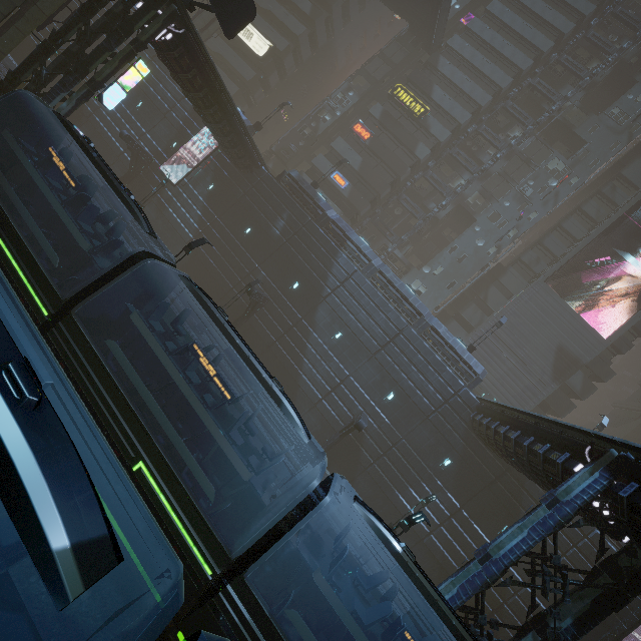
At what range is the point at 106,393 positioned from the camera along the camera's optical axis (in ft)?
28.5

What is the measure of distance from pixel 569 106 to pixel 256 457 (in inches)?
1989

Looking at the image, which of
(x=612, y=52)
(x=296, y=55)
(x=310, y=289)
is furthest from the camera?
(x=296, y=55)

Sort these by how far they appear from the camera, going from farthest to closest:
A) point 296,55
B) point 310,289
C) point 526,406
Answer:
point 296,55 → point 526,406 → point 310,289

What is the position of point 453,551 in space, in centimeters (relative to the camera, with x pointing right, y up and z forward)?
(924, -1607, 2231)

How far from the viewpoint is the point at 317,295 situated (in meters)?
26.4

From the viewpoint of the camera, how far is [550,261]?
37.6 meters

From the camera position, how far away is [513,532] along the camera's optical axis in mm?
10992

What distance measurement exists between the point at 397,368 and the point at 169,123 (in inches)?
1219

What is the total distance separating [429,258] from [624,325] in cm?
2098

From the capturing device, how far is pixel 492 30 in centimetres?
3706

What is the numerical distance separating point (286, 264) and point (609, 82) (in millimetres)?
46745

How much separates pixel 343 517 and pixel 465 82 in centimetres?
4563

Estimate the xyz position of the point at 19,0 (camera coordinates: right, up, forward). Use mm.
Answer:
(-17769, 18892, 18922)

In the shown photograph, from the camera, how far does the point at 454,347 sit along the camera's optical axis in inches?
968

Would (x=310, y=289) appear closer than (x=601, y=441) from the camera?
No

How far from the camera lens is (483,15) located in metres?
37.8

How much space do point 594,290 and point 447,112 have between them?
37.2 meters

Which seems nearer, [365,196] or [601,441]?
[601,441]

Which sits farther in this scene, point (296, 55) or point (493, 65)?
point (296, 55)

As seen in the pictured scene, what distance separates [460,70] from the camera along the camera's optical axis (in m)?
37.4

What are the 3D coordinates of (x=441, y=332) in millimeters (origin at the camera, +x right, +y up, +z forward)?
(9391, -896, 24938)

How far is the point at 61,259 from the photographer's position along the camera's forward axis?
12.1 meters
